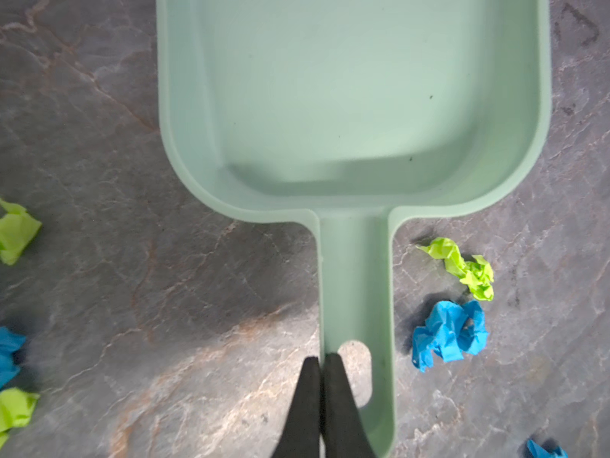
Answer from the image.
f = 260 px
distance camera the spot at pixel x=463, y=371
In inches, please. Number only. 6.5
i need the depth for the spot at pixel x=465, y=302
In inches, please. Number only. 6.6
Can you tell how far the spot at pixel x=19, y=410 is from the camera, in inches? Number only. 4.3
how far apart the spot at pixel x=19, y=410 and the spot at pixel x=463, y=371
In inches, please. Number only. 9.0
In this picture, how far from the camera is the spot at pixel x=101, y=91, in inches? Number only. 4.9
